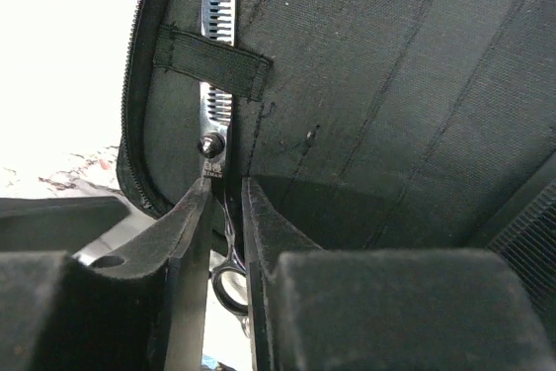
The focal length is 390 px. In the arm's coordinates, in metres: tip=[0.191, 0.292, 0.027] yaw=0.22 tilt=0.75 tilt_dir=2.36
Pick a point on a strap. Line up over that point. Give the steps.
Strap: at (234, 70)
Going straight down, the gripper lands at: (227, 187)
Gap right in the image ≈ 0.004 m
Gap up in the image ≈ 0.044 m
Image right, in the arm's axes = (cos(yaw), sin(yaw)) = (cos(0.22), sin(0.22)) = (0.976, 0.218)
Image up, in the arm's axes = (-sin(yaw), cos(yaw)) = (-0.218, 0.976)
Move = gap right * image right + gap up * image up = 0.004 * (0.976, 0.218) + 0.044 * (-0.218, 0.976) = (-0.006, 0.044) m
Target = tip + move = (0.191, 0.292) + (-0.006, 0.044) = (0.185, 0.336) m
Length of the move = sqrt((-0.006)^2 + 0.044^2) = 0.044 m
Lined up before moving (within 0.02 m)? 0.044 >= 0.02, so no
